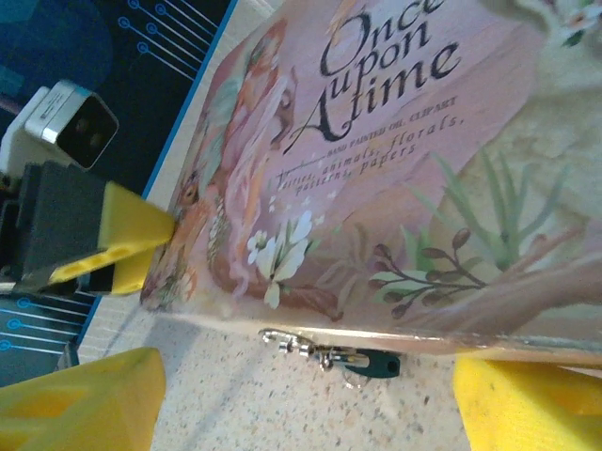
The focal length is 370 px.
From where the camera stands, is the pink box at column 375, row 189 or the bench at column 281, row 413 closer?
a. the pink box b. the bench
a.
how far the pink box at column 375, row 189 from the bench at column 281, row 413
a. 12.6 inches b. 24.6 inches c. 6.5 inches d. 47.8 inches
c.
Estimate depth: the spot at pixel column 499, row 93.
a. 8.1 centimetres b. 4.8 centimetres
a.
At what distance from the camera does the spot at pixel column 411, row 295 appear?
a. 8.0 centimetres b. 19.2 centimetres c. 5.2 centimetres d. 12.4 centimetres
a.
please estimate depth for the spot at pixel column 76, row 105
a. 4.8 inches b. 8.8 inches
b.
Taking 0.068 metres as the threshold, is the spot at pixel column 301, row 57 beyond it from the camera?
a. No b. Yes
b.
